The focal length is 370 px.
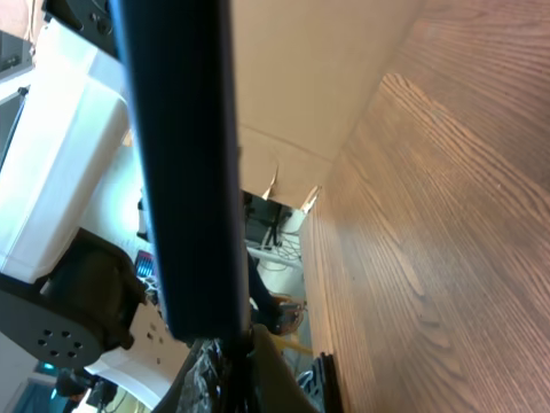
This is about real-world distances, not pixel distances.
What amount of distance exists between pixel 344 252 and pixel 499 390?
34.4 centimetres

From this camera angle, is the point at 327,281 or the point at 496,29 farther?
the point at 327,281

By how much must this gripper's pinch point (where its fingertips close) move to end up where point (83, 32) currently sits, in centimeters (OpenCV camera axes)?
(-8.9, -12.2, 8.4)

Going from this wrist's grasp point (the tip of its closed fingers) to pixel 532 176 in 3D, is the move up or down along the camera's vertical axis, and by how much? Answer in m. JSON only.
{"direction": "up", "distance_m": 0.062}

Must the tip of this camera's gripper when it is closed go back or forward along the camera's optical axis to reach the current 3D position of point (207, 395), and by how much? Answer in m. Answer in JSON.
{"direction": "back", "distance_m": 0.036}

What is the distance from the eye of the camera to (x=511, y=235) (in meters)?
0.351

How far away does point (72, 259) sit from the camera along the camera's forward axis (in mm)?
291

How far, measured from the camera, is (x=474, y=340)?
1.142 feet

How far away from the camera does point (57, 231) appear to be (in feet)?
0.775

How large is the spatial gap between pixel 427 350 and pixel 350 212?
314mm

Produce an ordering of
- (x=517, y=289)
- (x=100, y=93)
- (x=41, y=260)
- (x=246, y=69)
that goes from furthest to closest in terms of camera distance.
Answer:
(x=246, y=69) > (x=517, y=289) > (x=41, y=260) > (x=100, y=93)

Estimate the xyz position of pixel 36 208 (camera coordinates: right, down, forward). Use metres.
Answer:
(-0.152, 0.001, 0.225)

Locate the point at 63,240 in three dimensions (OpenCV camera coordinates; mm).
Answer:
(-145, 23, 243)

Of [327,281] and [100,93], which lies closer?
[100,93]

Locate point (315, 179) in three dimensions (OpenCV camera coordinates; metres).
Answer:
(0.091, -0.062, 0.868)

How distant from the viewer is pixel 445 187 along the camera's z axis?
18.14 inches

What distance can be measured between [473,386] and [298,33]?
62.0 cm

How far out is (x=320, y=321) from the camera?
0.639m

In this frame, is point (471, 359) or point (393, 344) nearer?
point (471, 359)

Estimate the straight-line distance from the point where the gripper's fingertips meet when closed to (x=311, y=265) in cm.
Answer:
67.7

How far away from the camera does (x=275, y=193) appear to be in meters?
0.895

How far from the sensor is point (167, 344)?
0.339 m

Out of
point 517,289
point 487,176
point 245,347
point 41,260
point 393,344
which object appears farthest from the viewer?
point 393,344

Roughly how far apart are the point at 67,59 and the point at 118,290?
0.646 ft

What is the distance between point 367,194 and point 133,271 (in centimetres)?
42.4

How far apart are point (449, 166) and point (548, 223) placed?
0.155m

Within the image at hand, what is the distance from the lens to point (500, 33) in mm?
466
